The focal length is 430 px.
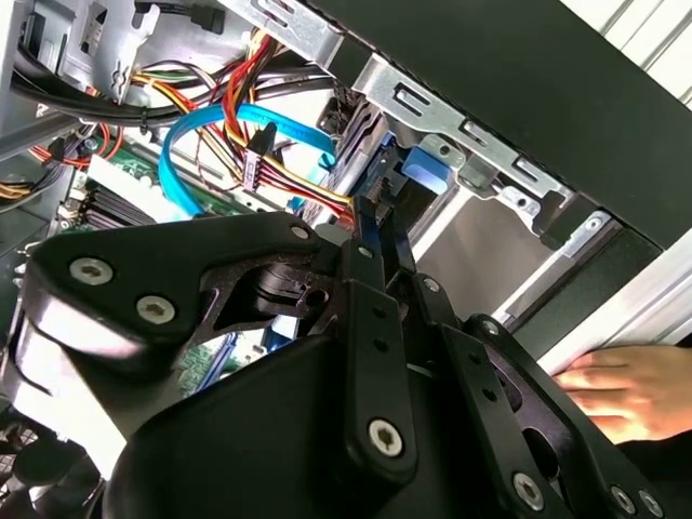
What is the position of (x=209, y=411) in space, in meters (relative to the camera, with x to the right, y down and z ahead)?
(-0.020, 0.023, 0.063)

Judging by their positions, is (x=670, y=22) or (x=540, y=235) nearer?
(x=540, y=235)

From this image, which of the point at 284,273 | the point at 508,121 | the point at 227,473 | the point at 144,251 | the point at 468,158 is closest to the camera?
the point at 227,473

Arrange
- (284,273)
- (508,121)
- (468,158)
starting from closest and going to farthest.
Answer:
(284,273), (508,121), (468,158)

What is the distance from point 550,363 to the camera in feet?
1.330

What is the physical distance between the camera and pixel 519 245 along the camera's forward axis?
0.209 metres

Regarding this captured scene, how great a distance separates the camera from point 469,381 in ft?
0.279

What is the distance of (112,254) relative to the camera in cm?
7.4

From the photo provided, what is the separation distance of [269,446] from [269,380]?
0.042 ft

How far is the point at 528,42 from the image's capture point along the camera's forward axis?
117 millimetres

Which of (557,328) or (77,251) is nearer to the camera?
(77,251)

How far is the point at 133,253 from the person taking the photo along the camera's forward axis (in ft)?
0.252

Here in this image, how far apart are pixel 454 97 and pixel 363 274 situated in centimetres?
6.1

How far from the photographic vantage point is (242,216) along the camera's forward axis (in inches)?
4.14

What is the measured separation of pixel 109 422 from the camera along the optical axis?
0.062m

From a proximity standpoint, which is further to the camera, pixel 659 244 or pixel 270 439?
pixel 659 244

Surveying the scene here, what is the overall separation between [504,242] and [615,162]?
0.096 metres

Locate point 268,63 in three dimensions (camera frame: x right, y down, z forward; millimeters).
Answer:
(-38, -98, 214)

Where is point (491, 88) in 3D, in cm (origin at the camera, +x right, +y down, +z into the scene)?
(4.3, -4.9, 12.4)

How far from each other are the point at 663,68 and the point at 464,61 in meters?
0.248

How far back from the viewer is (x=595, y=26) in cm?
27.0

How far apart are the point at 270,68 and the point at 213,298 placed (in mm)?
160

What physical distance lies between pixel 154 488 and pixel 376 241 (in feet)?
0.301
